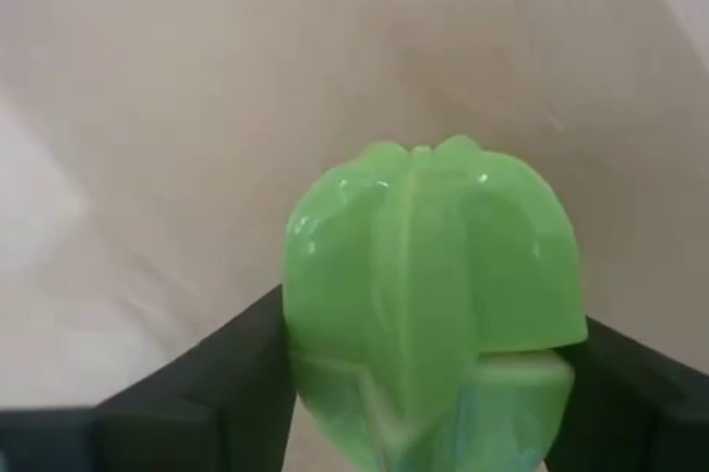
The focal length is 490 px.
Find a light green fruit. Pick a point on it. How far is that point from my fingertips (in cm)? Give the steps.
Where the fingertips would meet: at (415, 305), depth ~ 10.9 cm
Light green fruit: at (429, 291), depth ~ 7.2 cm
Forward = object depth - fingertip depth = 7.2 - 10.9 = -3.7 cm
Right of the fingertips ~ -0.2 cm
Down from the fingertips ~ -0.8 cm
Total distance = sqrt(forward**2 + right**2 + down**2) = sqrt((-3.7)**2 + (-0.2)**2 + (-0.8)**2) = 3.8 cm
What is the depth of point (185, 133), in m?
0.125
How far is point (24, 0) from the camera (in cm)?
12.1
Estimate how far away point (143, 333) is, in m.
0.147
